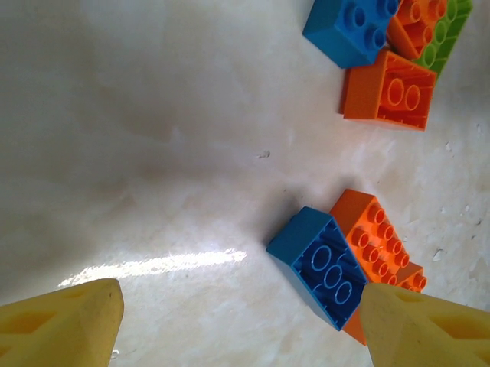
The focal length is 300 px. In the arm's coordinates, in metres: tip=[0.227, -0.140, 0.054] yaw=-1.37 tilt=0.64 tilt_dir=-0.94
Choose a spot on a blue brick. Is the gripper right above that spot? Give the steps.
Blue brick: pixel (325, 264)
Spot straight below the gripper: (186, 249)
Gap right in the picture ≈ 0.062 m
Gap up in the picture ≈ -0.015 m
Picture right, in the arm's axes = (cos(yaw), sin(yaw)) = (cos(-1.37), sin(-1.37)) = (0.199, -0.980)
Picture up, in the arm's axes = (-sin(yaw), cos(yaw)) = (0.980, 0.199)
Move = gap right × picture right + gap up × picture up = 0.062 × (0.199, -0.980) + (-0.015) × (0.980, 0.199) = (-0.002, -0.064) m
Target = tip + move = (0.227, -0.140) + (-0.002, -0.064) = (0.225, -0.204) m
Distance to move = √((-0.002)² + (-0.064)²) = 0.064 m
Lined up (within 0.02 m)? 0.064 ≥ 0.02, so no
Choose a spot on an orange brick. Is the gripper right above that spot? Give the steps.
Orange brick: pixel (377, 233)
Spot straight below the gripper: (186, 249)
Gap right in the picture ≈ 0.110 m
Gap up in the picture ≈ -0.009 m (as if seen from straight overhead; perspective puts the point's pixel above the landing spot)
Picture right, in the arm's axes = (cos(yaw), sin(yaw)) = (cos(-1.37), sin(-1.37)) = (0.199, -0.980)
Picture up, in the arm's axes = (-sin(yaw), cos(yaw)) = (0.980, 0.199)
Move = gap right × picture right + gap up × picture up = 0.110 × (0.199, -0.980) + (-0.009) × (0.980, 0.199) = (0.013, -0.110) m
Target = tip + move = (0.227, -0.140) + (0.013, -0.110) = (0.240, -0.250) m
Distance to move = √(0.013² + (-0.110)²) = 0.111 m
Lined up (within 0.02 m)? 0.111 ≥ 0.02, so no
